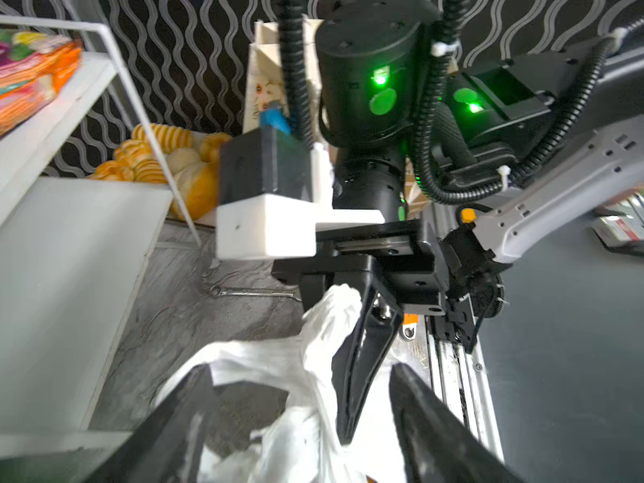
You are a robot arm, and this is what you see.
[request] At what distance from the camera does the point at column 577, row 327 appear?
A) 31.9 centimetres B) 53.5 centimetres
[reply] B
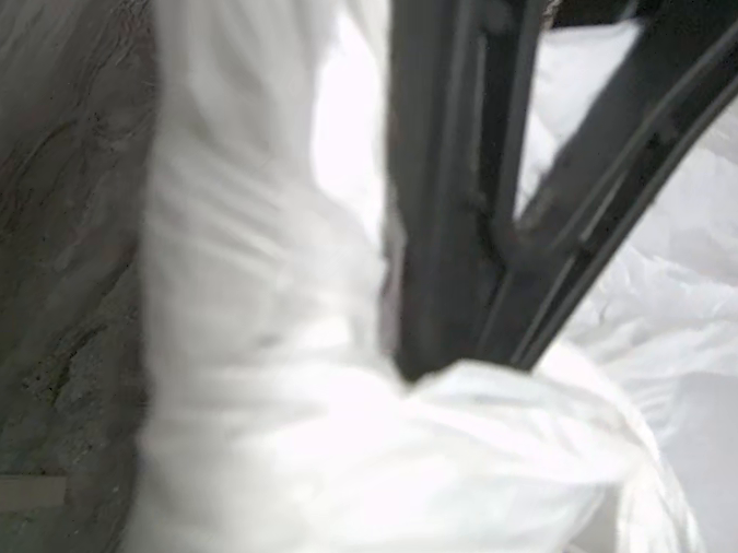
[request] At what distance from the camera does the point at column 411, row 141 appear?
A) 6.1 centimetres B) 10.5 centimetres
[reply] A
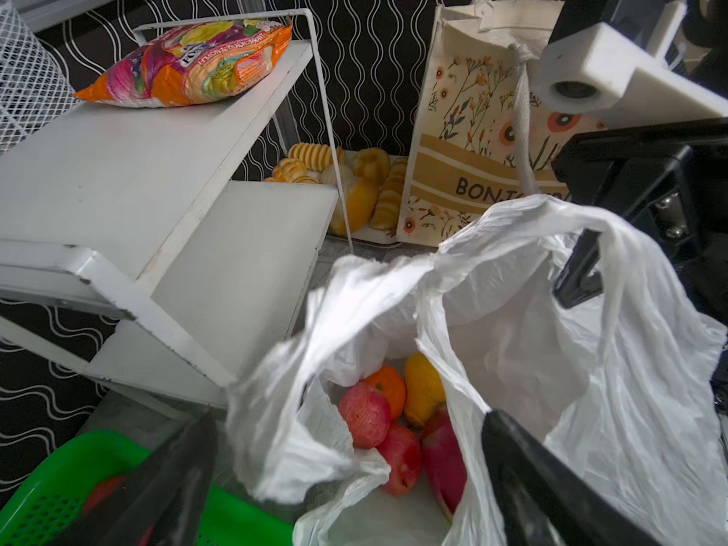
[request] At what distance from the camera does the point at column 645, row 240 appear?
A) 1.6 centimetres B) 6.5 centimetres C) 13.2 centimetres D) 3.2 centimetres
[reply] C
